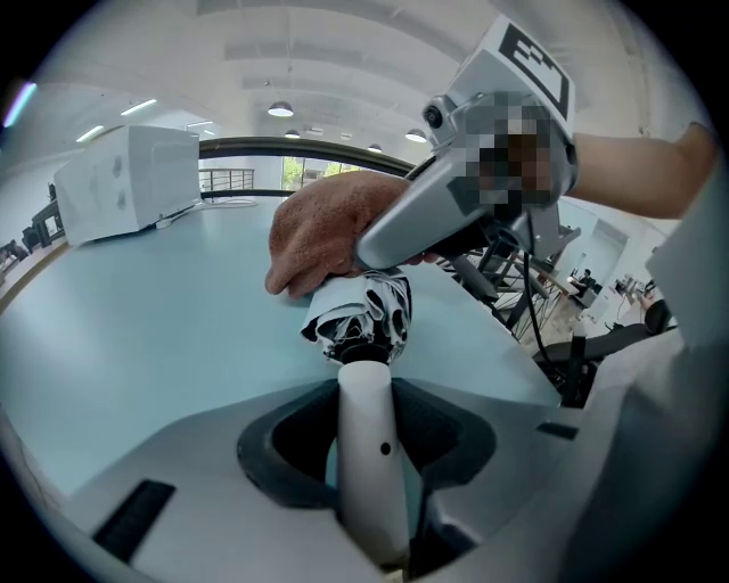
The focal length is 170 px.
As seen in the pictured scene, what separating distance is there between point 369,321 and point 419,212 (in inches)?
2.58

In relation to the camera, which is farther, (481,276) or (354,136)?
(354,136)

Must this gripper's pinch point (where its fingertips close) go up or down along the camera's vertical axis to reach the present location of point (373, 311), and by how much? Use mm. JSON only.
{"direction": "up", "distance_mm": 44}

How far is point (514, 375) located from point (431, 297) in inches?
5.40

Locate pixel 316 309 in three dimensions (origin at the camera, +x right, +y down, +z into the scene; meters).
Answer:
(-0.031, 0.009, 0.105)

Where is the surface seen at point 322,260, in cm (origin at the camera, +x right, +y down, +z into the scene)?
(-2.7, -2.2, 10.6)

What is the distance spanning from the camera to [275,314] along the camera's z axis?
150 millimetres

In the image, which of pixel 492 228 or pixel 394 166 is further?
pixel 394 166

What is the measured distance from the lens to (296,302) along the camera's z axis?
17.0 centimetres

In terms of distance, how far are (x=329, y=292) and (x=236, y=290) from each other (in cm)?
13.0

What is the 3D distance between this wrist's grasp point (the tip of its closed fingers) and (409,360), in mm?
39

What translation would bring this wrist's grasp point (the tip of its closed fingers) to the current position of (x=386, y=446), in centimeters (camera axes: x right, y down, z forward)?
(0.3, 2.5, -3.8)

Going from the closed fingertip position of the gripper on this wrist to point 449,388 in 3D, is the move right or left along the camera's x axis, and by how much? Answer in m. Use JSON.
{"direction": "right", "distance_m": 0.057}

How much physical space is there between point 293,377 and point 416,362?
0.096 m

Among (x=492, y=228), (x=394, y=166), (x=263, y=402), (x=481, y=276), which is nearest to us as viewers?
(x=263, y=402)

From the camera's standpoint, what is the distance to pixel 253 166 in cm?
422.1

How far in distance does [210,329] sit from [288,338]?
73 mm

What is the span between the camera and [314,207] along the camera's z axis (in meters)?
0.098

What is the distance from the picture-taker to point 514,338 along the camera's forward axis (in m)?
0.186

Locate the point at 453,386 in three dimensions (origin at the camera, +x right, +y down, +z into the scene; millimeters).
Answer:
(71, 74, 121)

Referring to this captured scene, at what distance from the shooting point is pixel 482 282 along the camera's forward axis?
425 millimetres

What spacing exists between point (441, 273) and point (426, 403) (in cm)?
28.1

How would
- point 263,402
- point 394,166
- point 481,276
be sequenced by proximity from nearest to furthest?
point 263,402, point 481,276, point 394,166

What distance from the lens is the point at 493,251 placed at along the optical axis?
2.616 ft

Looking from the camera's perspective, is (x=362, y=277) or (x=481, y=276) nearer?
(x=362, y=277)

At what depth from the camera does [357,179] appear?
3.85 inches

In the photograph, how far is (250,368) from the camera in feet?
0.340
